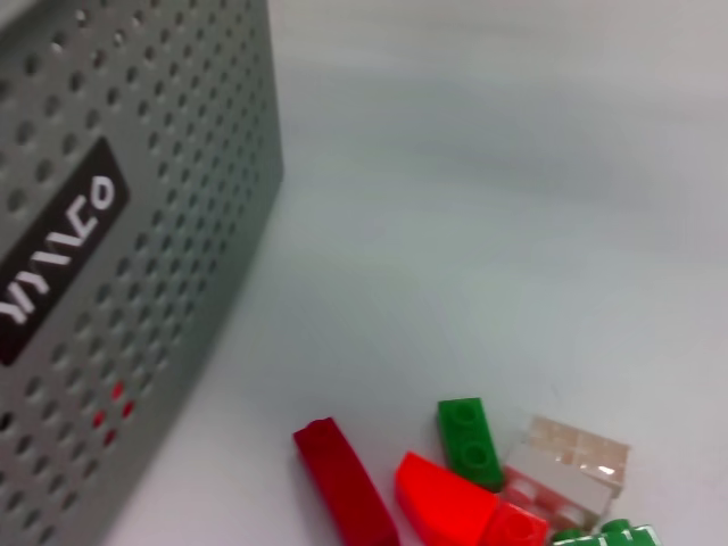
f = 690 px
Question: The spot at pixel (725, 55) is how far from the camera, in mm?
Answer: 396 mm

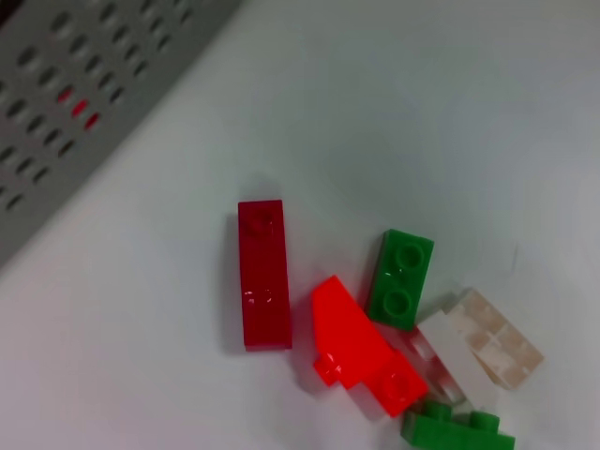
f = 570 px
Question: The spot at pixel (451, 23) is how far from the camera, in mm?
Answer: 206 mm

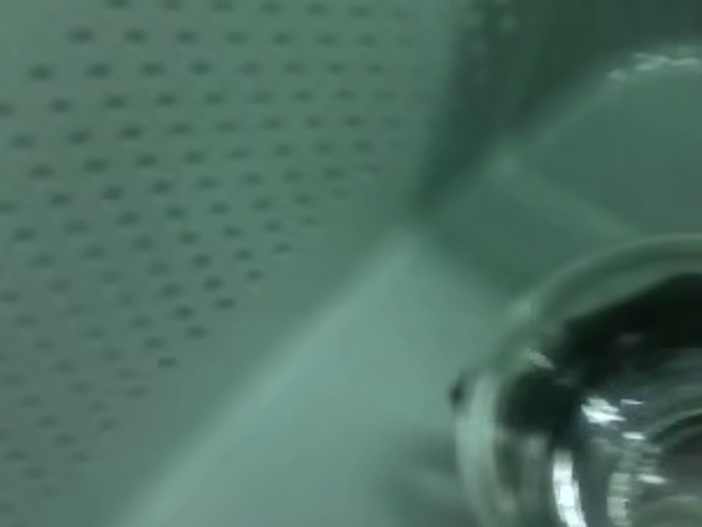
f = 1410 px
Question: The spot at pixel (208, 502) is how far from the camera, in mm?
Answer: 358 mm

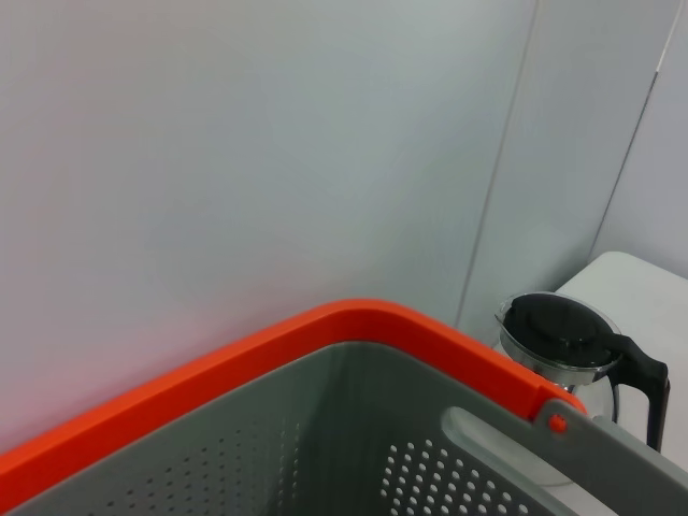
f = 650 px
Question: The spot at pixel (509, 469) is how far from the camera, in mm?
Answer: 352 mm

